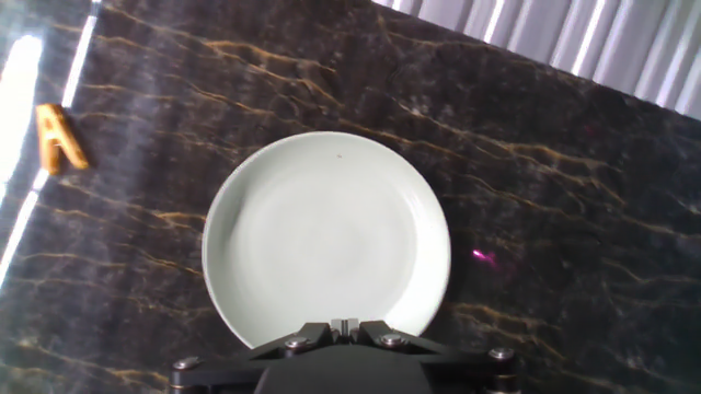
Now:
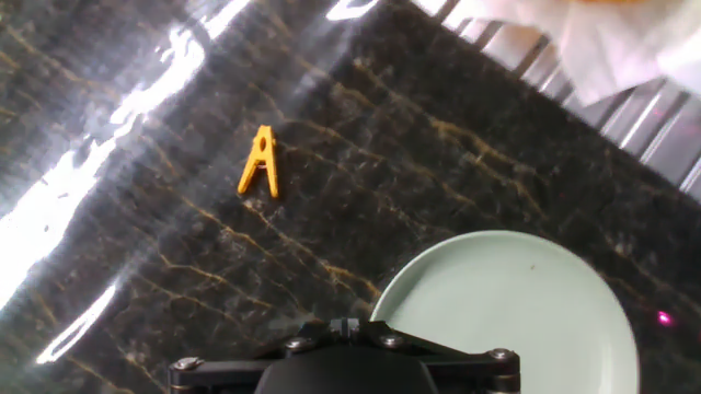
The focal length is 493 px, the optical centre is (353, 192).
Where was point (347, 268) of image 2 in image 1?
[179, 210]
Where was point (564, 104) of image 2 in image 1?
out of view
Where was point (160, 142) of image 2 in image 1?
out of view
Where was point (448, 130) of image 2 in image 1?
[223, 47]
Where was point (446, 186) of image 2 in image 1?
[241, 105]
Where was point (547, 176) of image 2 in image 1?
[331, 64]
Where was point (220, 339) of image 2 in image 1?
[93, 304]
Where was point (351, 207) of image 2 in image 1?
[160, 154]
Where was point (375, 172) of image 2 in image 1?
[170, 113]
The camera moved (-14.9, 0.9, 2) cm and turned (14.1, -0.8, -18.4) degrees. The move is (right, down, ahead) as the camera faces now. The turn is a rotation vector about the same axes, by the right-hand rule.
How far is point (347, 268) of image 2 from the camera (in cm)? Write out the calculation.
In image 1: (179, 210)
Lens distortion: small
With the camera's turn undone = (179, 210) rotated by (-14.1, 0.8, 18.4) degrees = (166, 275)
Shift in x = 166 − 347 = -181 px
Pixels from centre = 166 − 353 = -187 px
Depth = (focal length × move right − pixels from centre × move ahead) ÷ shift = (493 × (-14.9) − (-187) × 2) ÷ (-181) = (-7345.7 − (-374)) ÷ (-181) = -6971.7 ÷ (-181) = 38.5 cm
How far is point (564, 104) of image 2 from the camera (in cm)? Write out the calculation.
In image 1: out of view, so can't triangulate
Depth ≈ 40.2 cm
